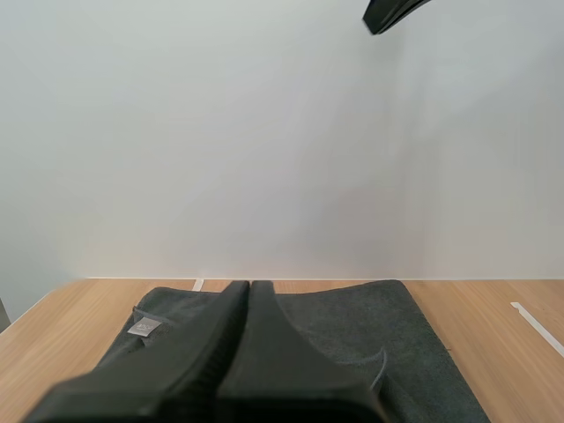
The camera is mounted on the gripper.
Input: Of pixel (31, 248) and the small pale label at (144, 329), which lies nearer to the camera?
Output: small pale label at (144, 329)
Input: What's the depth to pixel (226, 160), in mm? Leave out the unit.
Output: 457
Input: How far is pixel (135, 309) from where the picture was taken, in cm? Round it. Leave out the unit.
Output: 44
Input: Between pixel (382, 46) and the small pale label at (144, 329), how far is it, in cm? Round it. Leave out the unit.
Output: 44
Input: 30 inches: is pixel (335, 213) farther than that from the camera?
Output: No.
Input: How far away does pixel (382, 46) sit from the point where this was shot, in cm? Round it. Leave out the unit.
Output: 40
